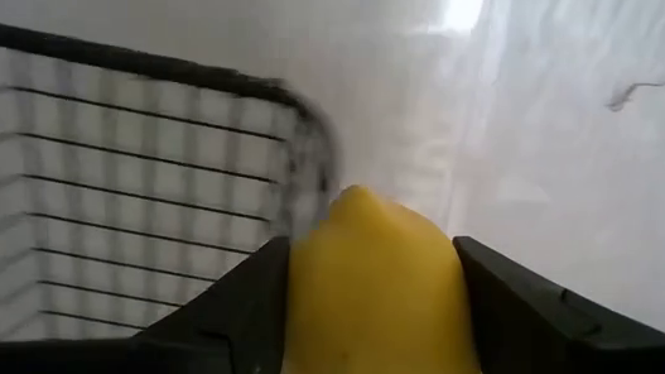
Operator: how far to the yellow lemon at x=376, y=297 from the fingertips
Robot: Roughly 25 millimetres.
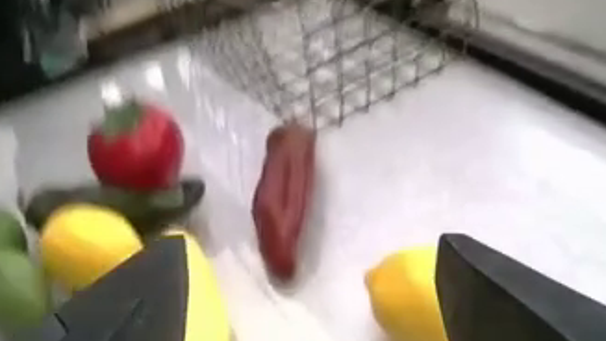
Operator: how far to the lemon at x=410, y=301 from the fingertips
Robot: Roughly 182 millimetres.
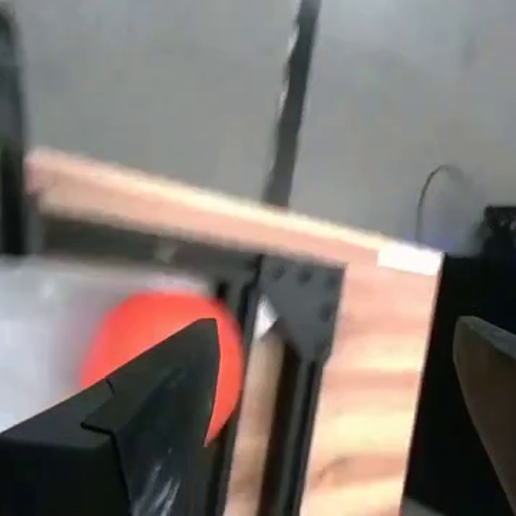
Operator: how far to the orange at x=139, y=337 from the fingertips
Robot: Roughly 105 millimetres.
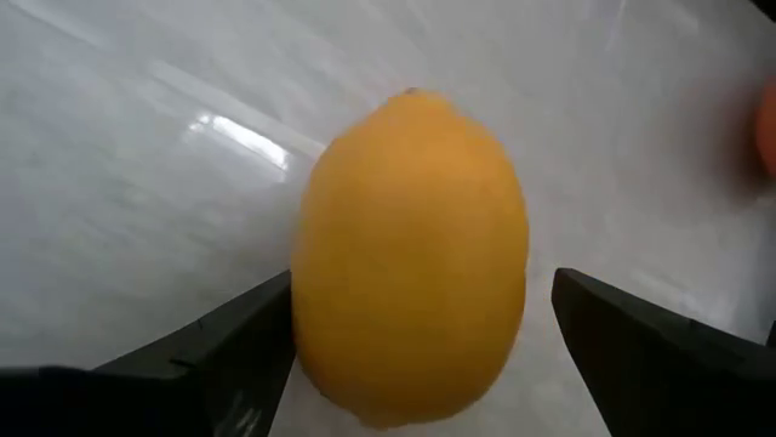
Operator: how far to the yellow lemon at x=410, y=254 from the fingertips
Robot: Roughly 34 millimetres.
